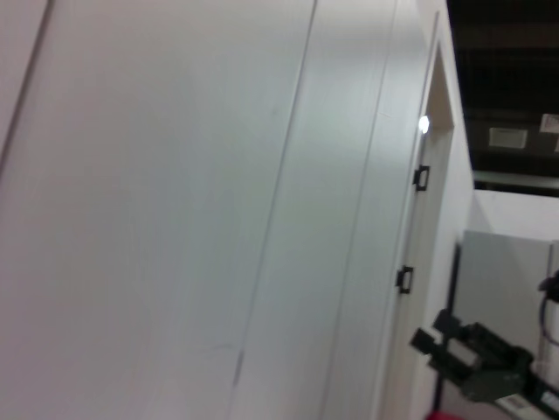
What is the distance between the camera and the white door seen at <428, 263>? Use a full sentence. The white door seen at <428, 263> appears at a camera distance of 128.3 cm.
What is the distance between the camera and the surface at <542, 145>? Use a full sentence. The surface at <542, 145> appears at a camera distance of 300.5 cm.
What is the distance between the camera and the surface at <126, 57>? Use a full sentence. The surface at <126, 57> appears at a camera distance of 32.7 cm.
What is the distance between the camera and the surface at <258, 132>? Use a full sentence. The surface at <258, 132> appears at a camera distance of 47.4 cm.
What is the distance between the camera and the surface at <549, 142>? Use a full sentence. The surface at <549, 142> appears at a camera distance of 297.9 cm.
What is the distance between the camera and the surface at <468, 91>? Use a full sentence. The surface at <468, 91> appears at a camera distance of 303.0 cm.
